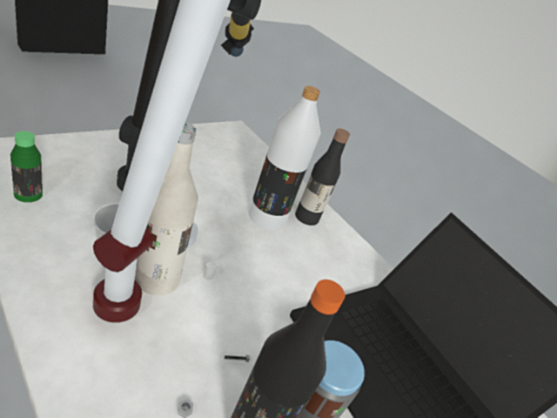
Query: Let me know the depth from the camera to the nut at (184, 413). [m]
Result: Approximately 0.586 meters
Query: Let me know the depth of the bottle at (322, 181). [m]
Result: Approximately 0.936 meters
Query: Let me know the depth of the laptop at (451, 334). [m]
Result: Approximately 0.786 meters
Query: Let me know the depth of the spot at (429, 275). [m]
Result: Approximately 0.836 meters
